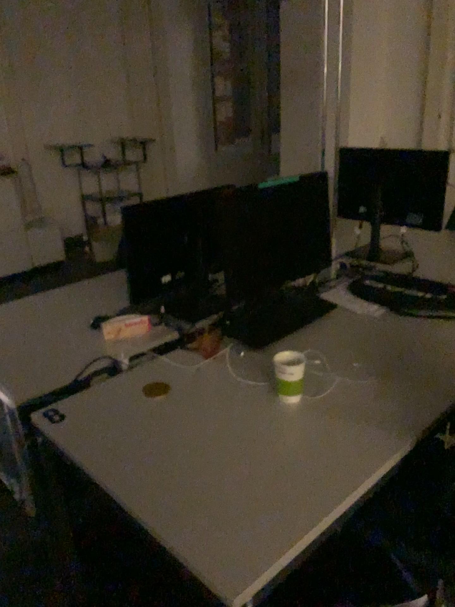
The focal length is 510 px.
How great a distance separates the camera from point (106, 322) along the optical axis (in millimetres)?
1877

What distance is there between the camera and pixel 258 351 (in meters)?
1.70

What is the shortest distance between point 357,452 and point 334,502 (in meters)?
0.18

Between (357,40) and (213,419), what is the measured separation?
3.20 m

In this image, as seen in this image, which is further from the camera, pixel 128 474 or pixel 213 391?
pixel 213 391

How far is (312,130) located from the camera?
132 inches

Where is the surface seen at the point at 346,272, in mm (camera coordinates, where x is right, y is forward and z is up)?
(555, 2365, 112)

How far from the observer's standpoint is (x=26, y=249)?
4.93 m

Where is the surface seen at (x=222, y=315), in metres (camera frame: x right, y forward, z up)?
(-0.01, 1.83, -0.07)

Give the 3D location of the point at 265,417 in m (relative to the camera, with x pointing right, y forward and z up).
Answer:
(0.10, 1.35, -0.32)

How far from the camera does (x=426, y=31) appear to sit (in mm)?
3553

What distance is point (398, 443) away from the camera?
120cm

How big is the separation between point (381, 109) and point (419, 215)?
1.88m

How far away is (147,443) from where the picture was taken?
1.25 metres

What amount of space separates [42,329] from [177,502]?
1.08m

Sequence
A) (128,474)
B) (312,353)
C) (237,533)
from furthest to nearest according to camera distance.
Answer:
1. (312,353)
2. (128,474)
3. (237,533)

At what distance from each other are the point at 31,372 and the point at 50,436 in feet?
1.19

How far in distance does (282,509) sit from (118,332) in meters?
1.00

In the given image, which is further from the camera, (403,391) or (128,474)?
(403,391)

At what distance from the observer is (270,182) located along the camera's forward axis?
1710mm

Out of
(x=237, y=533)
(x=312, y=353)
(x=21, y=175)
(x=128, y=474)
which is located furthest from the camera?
(x=21, y=175)

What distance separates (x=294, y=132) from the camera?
334 centimetres

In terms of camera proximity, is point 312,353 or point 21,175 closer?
point 312,353
